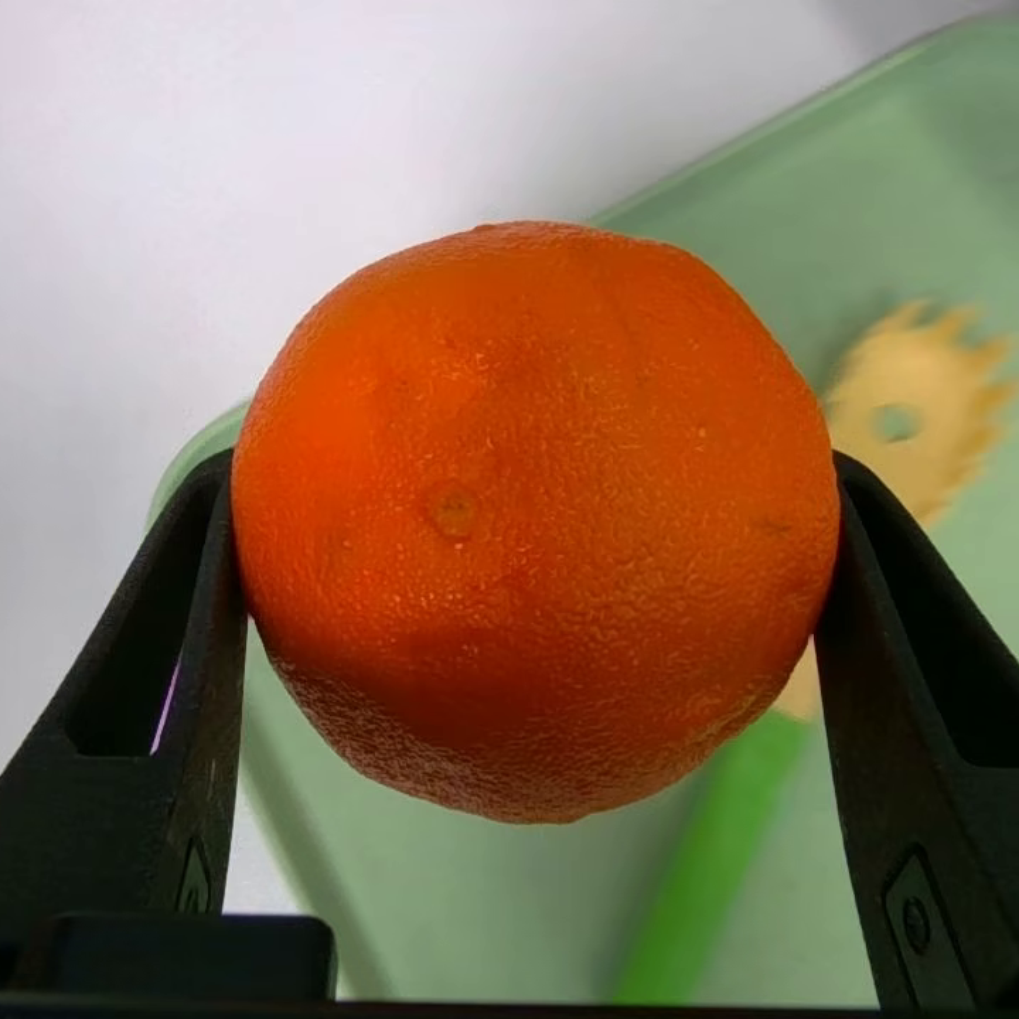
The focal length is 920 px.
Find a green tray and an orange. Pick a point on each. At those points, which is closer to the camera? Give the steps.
Green tray: pixel (994, 181), depth ≈ 22.9 cm
Orange: pixel (535, 504), depth ≈ 8.2 cm
Comparison: 8.2 < 22.9
Closer: orange
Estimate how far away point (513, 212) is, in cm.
23.9
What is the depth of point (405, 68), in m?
0.249
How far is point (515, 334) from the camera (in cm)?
8.8
